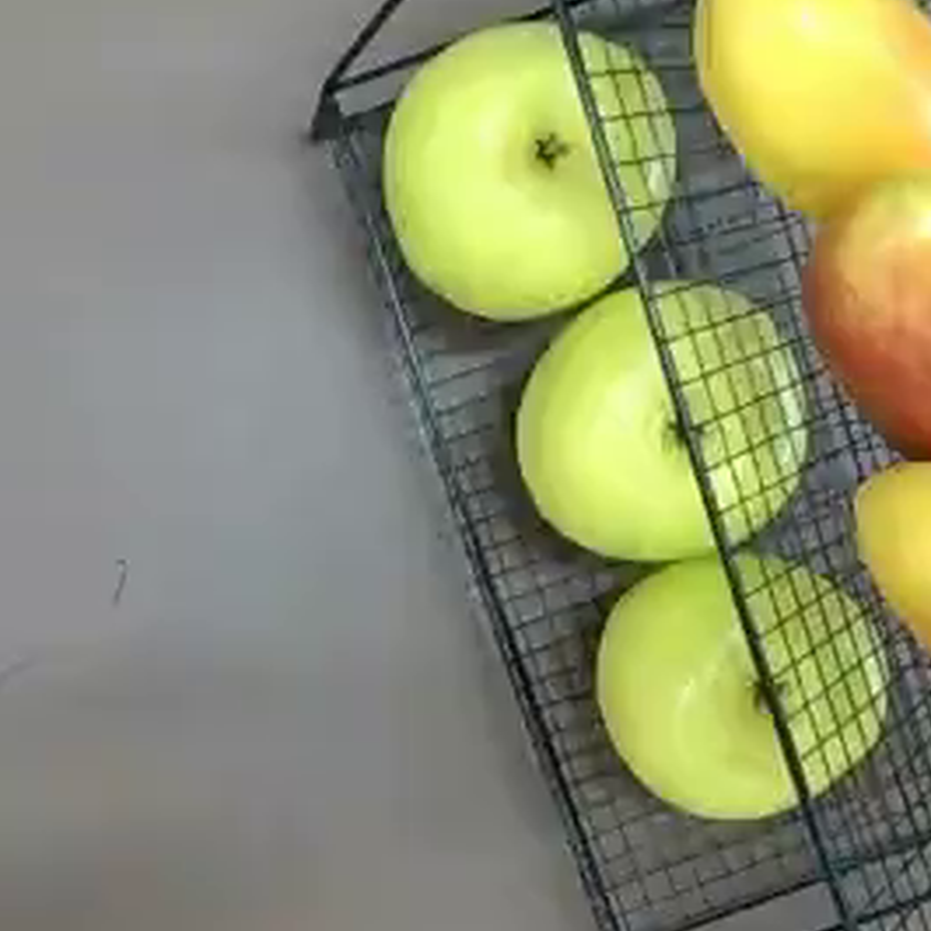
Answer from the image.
lens-to-green apple seen at (498, 208) distance ... 49.6 centimetres
grip width for the green apple seen at (498, 208) ... 10.7 centimetres
